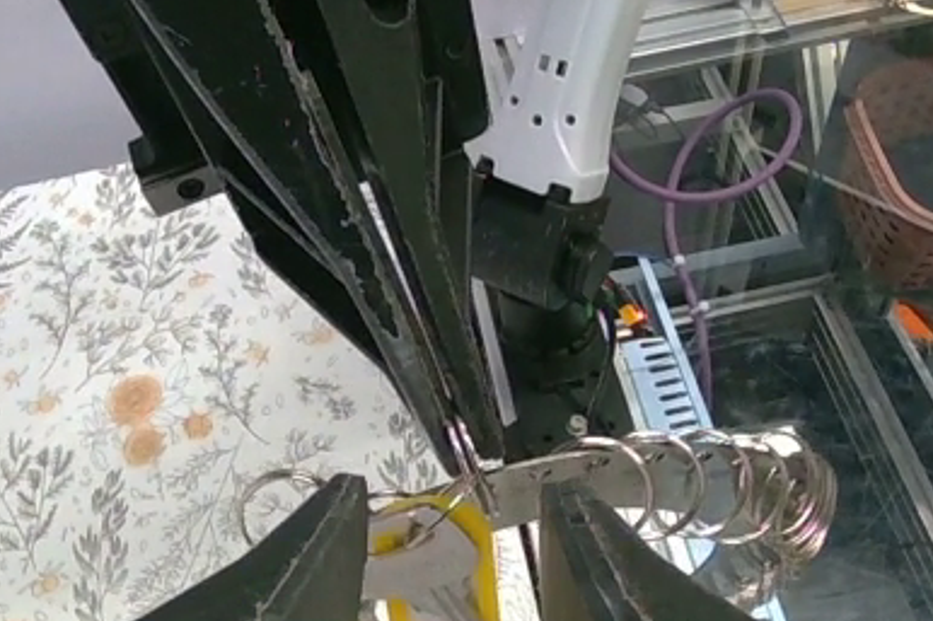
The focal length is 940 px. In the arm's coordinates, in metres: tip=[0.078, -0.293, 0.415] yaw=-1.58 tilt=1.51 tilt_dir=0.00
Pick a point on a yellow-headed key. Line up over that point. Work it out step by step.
Yellow-headed key: pixel (429, 598)
Going straight down, the gripper lands at: (465, 575)
Error right in the picture ≈ -0.008 m
Error up in the picture ≈ 0.000 m
Picture right, in the arm's axes = (cos(yaw), sin(yaw)) = (cos(-1.58), sin(-1.58)) = (-0.009, -1.000)
Picture up, in the arm's axes = (-sin(yaw), cos(yaw)) = (1.000, -0.009)
Move = error right × picture right + error up × picture up = -0.008 × (-0.009, -1.000) + 0.000 × (1.000, -0.009) = (0.000, 0.008) m
Target = tip + move = (0.078, -0.293) + (0.000, 0.008) = (0.078, -0.285) m
Length of the move = √(0.000² + 0.008²) = 0.008 m
Lined up before moving (within 0.02 m)? 0.008 < 0.02, so yes
